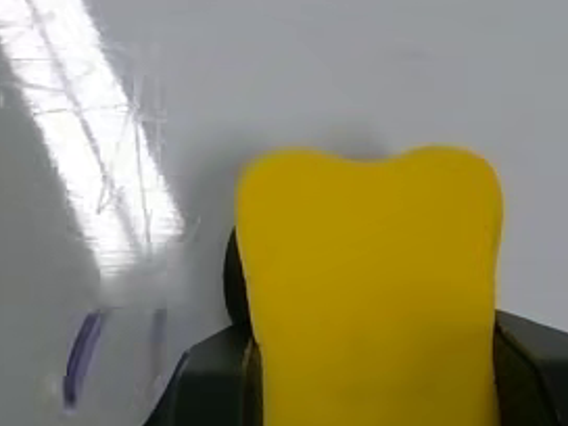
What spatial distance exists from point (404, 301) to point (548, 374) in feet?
0.063

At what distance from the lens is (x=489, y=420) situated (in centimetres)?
8.4

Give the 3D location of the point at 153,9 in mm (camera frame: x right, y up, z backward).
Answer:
(-18, 29, -119)

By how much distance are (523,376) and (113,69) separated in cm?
6.9

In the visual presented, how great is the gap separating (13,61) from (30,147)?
1.2 cm

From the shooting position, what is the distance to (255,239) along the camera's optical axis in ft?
0.308

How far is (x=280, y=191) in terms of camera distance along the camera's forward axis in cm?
9.8

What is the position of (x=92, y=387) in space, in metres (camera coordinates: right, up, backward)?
(-0.025, -0.023, -0.105)

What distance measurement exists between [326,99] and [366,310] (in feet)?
0.140

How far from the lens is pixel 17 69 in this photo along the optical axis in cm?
11.3

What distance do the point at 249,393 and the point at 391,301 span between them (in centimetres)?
2.0

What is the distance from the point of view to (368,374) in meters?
0.086

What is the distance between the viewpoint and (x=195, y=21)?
0.120m

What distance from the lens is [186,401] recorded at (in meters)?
0.076

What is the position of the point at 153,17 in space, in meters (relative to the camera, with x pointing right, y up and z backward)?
(-0.018, 0.027, -0.119)

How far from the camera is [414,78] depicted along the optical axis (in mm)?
125

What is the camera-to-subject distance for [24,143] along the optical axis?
111mm

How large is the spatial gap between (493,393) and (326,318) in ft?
0.063
